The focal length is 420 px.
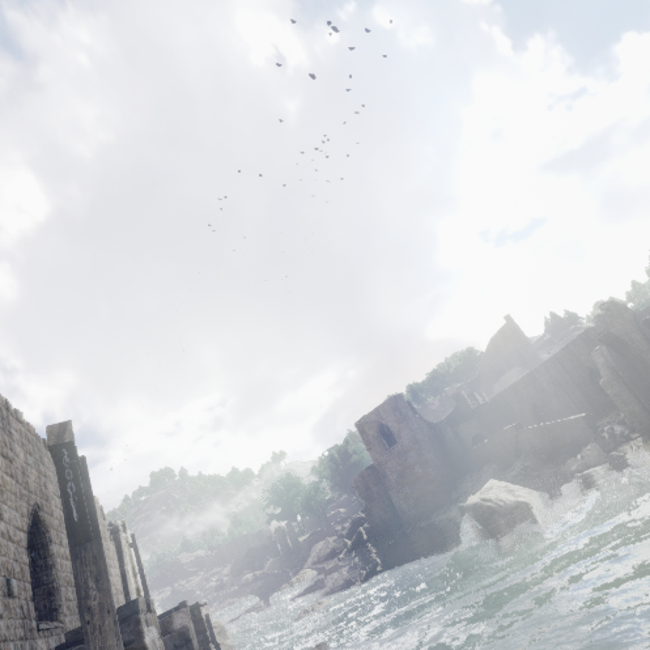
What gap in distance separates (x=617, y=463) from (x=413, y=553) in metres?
17.8

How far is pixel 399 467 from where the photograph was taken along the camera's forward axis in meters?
41.7

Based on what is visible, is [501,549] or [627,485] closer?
[627,485]

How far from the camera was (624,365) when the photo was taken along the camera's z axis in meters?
33.3

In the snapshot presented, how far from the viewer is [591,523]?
19244mm

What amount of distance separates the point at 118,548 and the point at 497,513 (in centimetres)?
2105

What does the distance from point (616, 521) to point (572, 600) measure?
249 inches

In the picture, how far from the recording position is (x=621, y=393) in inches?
950

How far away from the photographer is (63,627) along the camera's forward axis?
12482 mm

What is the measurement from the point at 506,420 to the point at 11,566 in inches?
1765

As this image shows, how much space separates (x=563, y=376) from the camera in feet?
126

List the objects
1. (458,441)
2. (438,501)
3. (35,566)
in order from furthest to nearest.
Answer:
(458,441)
(438,501)
(35,566)

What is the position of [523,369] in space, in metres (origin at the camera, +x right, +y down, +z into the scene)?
(34.99, 7.95, 70.44)

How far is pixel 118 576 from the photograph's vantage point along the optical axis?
22581 millimetres

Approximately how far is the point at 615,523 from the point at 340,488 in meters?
58.7

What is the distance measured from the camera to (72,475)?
3866 millimetres

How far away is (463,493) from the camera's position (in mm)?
36671

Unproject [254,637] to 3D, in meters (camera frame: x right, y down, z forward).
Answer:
(-4.90, 22.63, 30.55)

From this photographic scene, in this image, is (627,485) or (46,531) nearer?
(46,531)

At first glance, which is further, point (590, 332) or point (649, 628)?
point (590, 332)

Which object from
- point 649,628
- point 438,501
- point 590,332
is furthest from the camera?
point 438,501

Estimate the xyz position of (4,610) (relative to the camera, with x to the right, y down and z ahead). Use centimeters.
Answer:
(-653, 590, 912)

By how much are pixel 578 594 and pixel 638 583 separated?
220 cm
